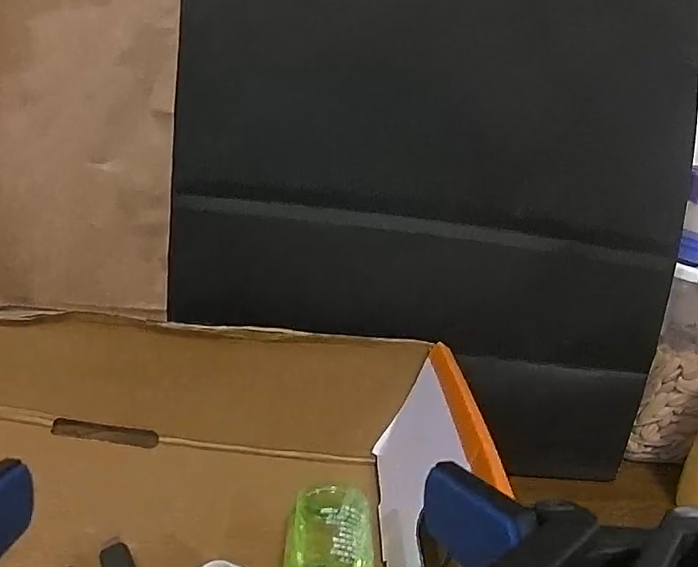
### Calculate the distance from the spot at pixel [415, 508] to the spot at pixel [412, 65]. (Unit: inches) Use a full sentence.
A string stretched from the spot at pixel [415, 508] to the spot at pixel [412, 65] would measure 7.4 in.

### What's the camera's distance to the spot at pixel [7, 342]? (Unit: inches) Use a full sentence.
The range from the camera to the spot at pixel [7, 342] is 11.2 in.

### I want to know how far the spot at pixel [426, 232] is from the spot at pixel [202, 324]. (Unit: inches) Use a full sentence.
Between the spot at pixel [426, 232] and the spot at pixel [202, 324], the distance is 4.7 in.

### how far away is the spot at pixel [412, 65] from the camera in this shot
(Unit: inches) Use a full sentence.
As far as I can tell, the spot at pixel [412, 65] is 10.6 in from the camera.

### Compute the depth of the spot at pixel [415, 508] in camera coordinates. (Unit: inches) Use a full sentence.
The estimated depth of the spot at pixel [415, 508] from the camera is 9.2 in.

### Tell me the distance from the viewpoint to the spot at pixel [426, 232]. (Unit: inches) Use a full sentence.
The image puts the spot at pixel [426, 232] at a depth of 11.4 in.

### In this picture, how far from the camera is the spot at pixel [291, 62]? (Unit: inches) Use a full sentence.
The distance from the camera to the spot at pixel [291, 62] is 10.6 in.

